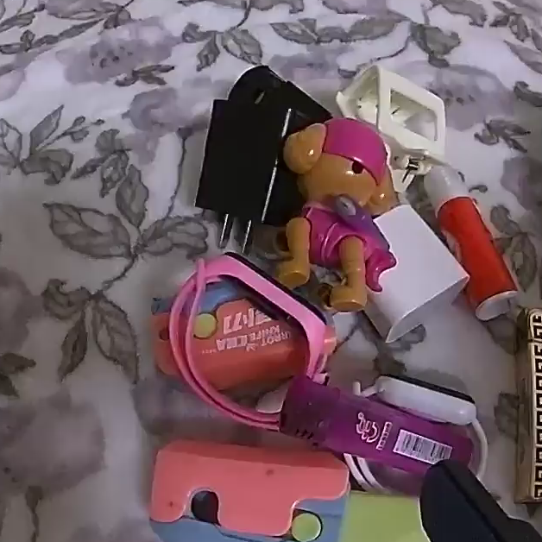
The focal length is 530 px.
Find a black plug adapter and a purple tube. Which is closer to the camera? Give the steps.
Black plug adapter: at (247, 148), depth ~ 21.6 cm
Purple tube: at (368, 425), depth ~ 16.9 cm
Depths: 16.9 < 21.6
Closer: purple tube
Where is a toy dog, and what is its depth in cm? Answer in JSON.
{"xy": [333, 210], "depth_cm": 18.4}
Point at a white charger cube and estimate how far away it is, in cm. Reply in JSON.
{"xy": [419, 270], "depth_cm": 19.2}
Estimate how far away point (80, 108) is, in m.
0.297
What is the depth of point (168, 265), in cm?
24.2
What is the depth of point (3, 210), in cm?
27.4
